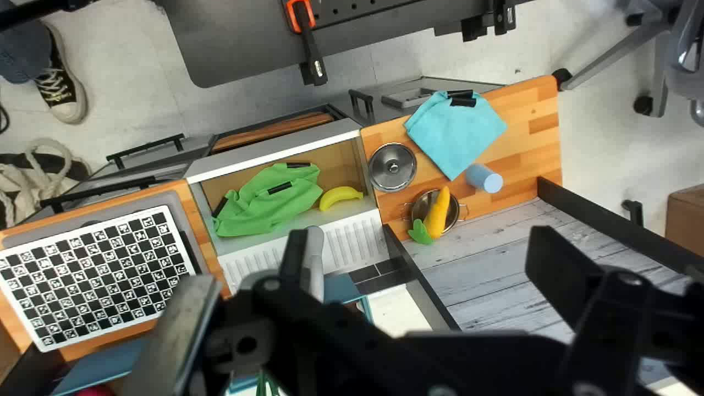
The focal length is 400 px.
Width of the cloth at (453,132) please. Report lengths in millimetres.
145 mm
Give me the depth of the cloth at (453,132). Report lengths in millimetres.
739 mm
